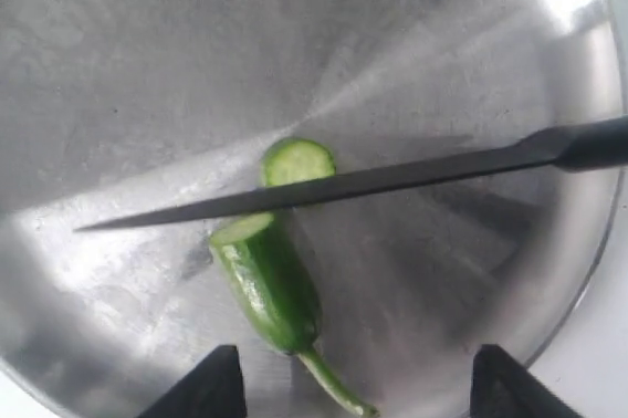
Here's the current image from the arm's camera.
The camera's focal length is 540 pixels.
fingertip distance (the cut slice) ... 10.1 cm
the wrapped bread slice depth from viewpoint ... Wrapped bread slice not found
